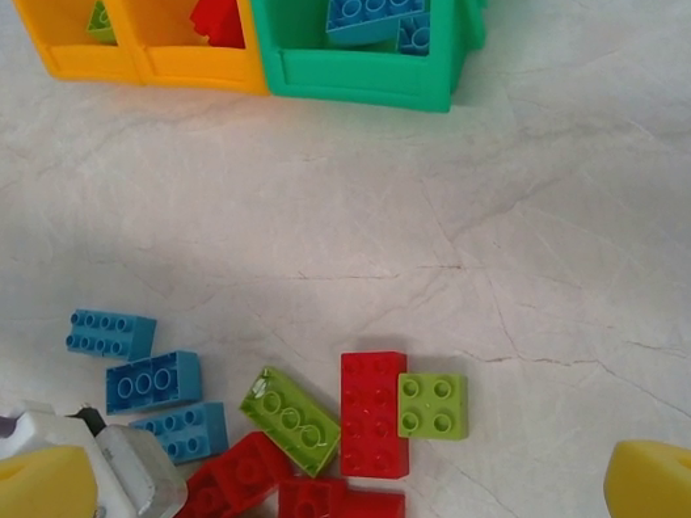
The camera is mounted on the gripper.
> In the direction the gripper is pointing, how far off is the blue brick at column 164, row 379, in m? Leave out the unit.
0.201
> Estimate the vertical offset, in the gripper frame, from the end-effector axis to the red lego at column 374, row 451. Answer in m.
down: 0.124
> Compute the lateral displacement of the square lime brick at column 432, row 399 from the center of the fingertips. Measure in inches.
right: 1.7
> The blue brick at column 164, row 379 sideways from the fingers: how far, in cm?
left: 11.6
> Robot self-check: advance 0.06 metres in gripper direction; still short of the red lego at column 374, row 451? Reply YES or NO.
YES
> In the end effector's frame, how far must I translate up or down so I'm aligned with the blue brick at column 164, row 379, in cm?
down: 13.5
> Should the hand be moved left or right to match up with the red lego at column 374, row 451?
right
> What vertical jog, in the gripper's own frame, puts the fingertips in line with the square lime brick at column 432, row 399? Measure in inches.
down: 3.7
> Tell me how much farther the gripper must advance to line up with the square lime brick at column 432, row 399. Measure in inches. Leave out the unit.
5.3
